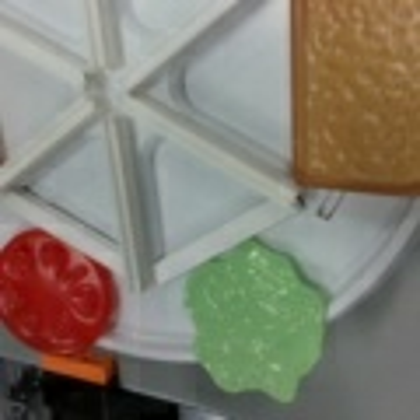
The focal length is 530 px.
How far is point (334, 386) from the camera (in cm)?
35.0
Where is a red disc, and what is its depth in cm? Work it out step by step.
Position in the image: (57, 299)
Endpoints: (57, 239), (57, 351)
Apparent span = 351 - 239 = 112 px
True span ≈ 5.9 cm
Depth = focal length * true span / apparent span = 530 * 5.9 / 112 = 27.9 cm
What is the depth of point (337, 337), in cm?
34.0
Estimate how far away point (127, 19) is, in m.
0.219
